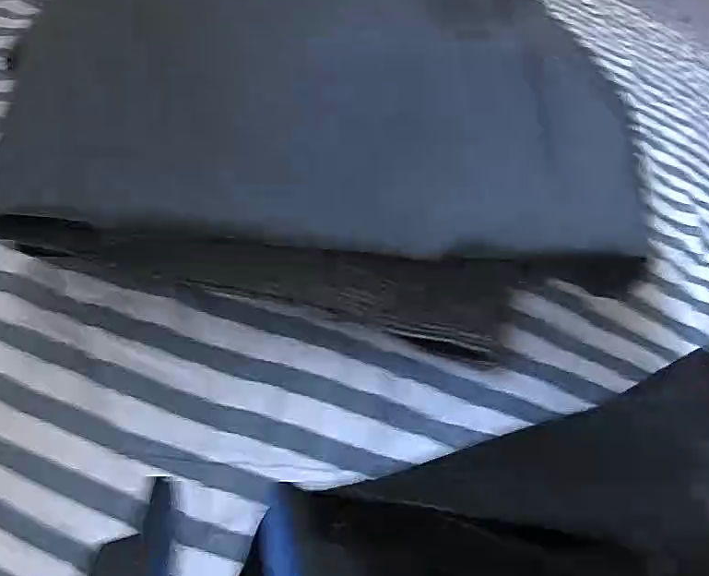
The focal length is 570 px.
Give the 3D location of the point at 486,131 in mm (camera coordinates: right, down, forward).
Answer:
(53, -60, 213)

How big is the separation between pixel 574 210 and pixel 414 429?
0.333ft

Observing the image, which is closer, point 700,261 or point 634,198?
point 634,198

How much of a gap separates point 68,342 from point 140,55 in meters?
0.12

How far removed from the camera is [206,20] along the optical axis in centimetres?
22.0

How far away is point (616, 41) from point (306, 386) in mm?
492

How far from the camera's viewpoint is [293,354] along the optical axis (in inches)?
8.60

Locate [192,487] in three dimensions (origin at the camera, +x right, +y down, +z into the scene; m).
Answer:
(-0.054, 0.068, 0.181)

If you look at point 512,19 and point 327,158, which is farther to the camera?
point 512,19

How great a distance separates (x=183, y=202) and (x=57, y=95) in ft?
0.23

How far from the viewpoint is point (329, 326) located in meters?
0.23

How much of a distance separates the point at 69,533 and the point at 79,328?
82 millimetres

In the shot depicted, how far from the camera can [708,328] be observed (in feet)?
0.93

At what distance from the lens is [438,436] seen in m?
0.21

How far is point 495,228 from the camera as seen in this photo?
0.625ft

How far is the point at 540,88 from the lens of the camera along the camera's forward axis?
237mm

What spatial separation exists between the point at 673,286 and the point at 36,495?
13.00 inches

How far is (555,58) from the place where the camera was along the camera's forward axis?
256 mm

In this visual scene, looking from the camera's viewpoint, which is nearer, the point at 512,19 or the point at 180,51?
the point at 180,51

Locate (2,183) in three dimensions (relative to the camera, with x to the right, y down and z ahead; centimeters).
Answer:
(-11.3, -3.7, 15.9)

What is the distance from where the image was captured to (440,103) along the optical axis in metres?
0.22
